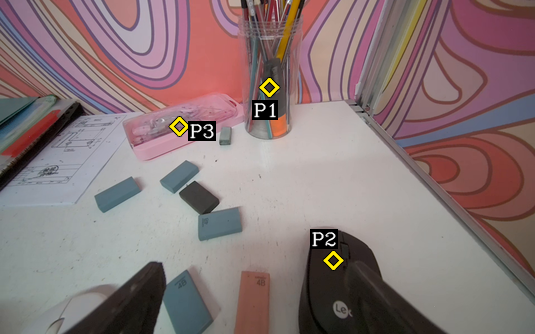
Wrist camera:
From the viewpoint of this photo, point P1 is 278mm away.
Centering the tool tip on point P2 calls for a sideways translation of 59mm right.
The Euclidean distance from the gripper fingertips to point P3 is 289mm.
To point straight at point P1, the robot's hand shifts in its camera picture up.
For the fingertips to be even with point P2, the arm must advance 45mm.
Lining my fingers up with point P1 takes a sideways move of 9mm right.
